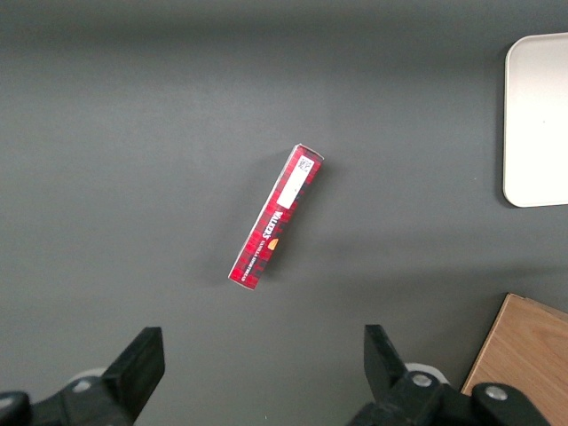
what depth is point (216, 280) at
A rough figure will do.
Answer: 576 millimetres
what depth is the white tray @ (537, 124) at
A rough figure will do.
Answer: 541 millimetres
what depth is the red box @ (276, 218) at
A rough figure will do.
Answer: 483 millimetres
what depth is point (512, 23) at
A rough figure will do.
Answer: 521 millimetres
what depth is point (468, 280) at
A rough figure will do.
Answer: 578 millimetres
what depth is point (454, 75) at
A rough figure will do.
Answer: 529 millimetres
the depth at point (466, 105)? A rough figure will do.
Answer: 537 millimetres
What depth would a depth sensor at the camera report for point (178, 409)? A rough figure will do.
Answer: 613 millimetres
